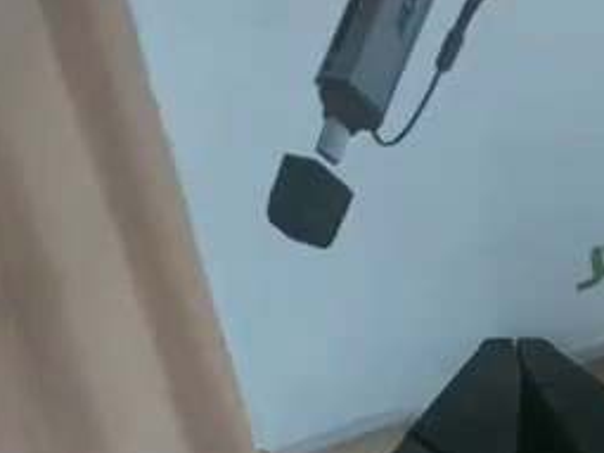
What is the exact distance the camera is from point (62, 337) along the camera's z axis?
5.57 inches

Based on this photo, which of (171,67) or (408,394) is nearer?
(408,394)

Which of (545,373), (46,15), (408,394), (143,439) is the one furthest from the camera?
(46,15)

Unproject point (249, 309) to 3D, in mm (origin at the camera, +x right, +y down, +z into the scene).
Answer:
(-7, 13, 122)

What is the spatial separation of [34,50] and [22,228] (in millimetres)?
33

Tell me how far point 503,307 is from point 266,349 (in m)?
0.04

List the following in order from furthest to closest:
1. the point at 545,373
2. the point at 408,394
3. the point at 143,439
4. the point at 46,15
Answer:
the point at 46,15
the point at 143,439
the point at 408,394
the point at 545,373

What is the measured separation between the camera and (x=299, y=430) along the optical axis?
0.12m

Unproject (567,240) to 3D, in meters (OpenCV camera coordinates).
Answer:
(0.037, 0.002, 0.102)

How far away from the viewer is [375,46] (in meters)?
0.12

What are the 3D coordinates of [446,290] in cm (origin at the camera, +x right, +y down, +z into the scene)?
(2.1, 0.9, 10.9)

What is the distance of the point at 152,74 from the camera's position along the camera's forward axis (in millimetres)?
136

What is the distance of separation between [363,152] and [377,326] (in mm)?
26

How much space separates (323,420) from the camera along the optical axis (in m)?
0.12

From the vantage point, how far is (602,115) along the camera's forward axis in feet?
0.34

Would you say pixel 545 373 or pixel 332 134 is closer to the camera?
pixel 545 373

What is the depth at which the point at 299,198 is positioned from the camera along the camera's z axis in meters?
0.12

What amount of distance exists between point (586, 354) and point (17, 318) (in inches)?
3.90

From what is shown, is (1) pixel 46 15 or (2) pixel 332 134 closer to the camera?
(2) pixel 332 134

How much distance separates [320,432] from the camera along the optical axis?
11.5 cm

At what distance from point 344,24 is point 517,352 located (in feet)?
0.19

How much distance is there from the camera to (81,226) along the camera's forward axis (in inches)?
5.62
